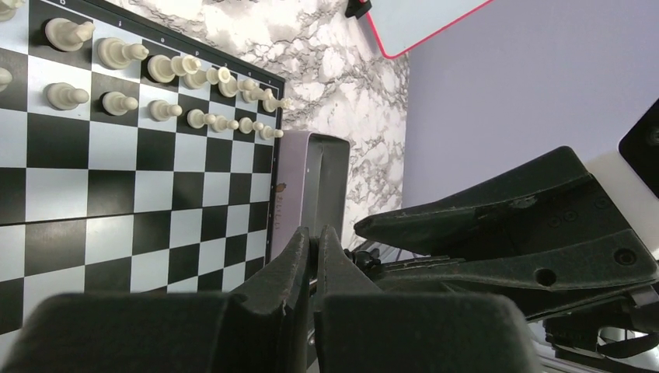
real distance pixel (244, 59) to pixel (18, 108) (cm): 20.4
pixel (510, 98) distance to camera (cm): 76.5
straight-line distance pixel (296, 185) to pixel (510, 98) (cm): 62.0
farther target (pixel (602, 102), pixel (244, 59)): pixel (602, 102)
